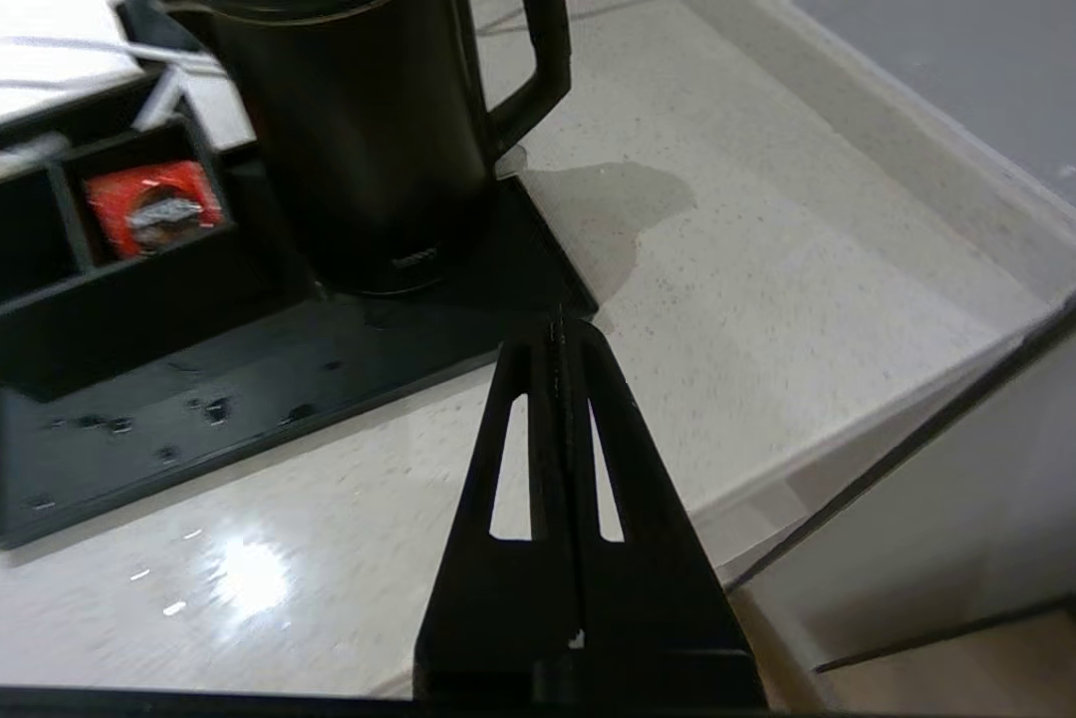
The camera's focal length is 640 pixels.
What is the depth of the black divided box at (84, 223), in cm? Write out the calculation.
True size ~ 15.9 cm
Endpoints: (41, 111), (138, 364)
Size in the image = sqrt((138 - 41)**2 + (364 - 111)**2) = 271 px
Depth = focal length * true size / size in the image = 640 * 15.9 / 271 = 37.5 cm
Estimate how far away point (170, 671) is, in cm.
29.9
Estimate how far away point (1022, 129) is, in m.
0.368
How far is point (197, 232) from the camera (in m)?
0.356
